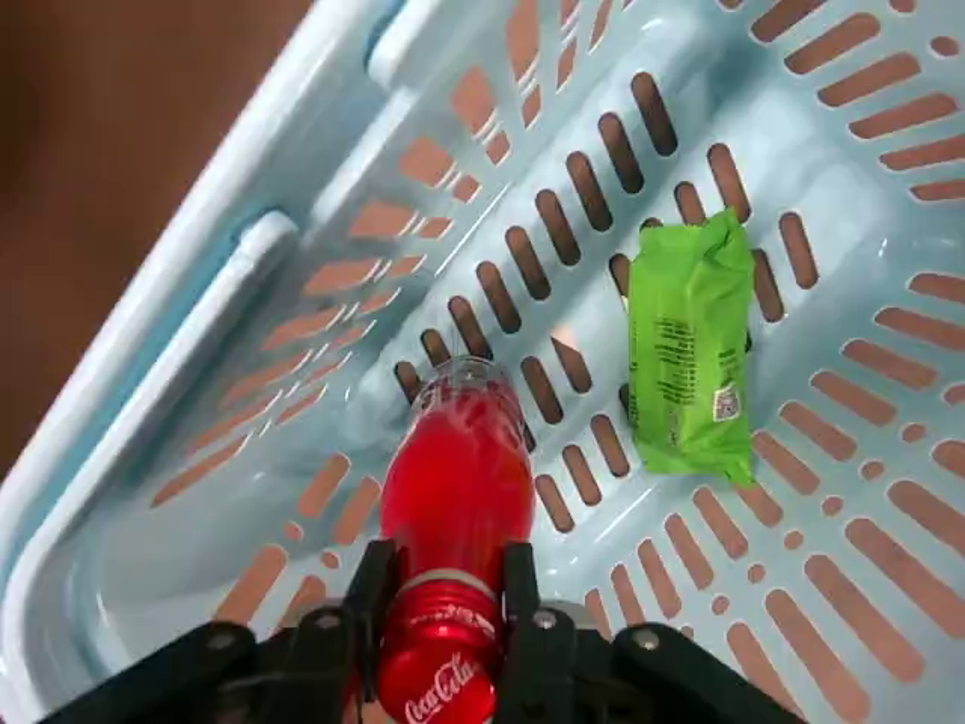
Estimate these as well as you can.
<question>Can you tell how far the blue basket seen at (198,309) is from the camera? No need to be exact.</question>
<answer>Around 11 cm.</answer>
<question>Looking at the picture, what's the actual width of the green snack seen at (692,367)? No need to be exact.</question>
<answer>Around 5 cm across.</answer>
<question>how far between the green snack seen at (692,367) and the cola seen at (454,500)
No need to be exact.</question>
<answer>~13 cm</answer>
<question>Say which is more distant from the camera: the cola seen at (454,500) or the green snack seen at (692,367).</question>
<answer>Looks like the green snack.</answer>
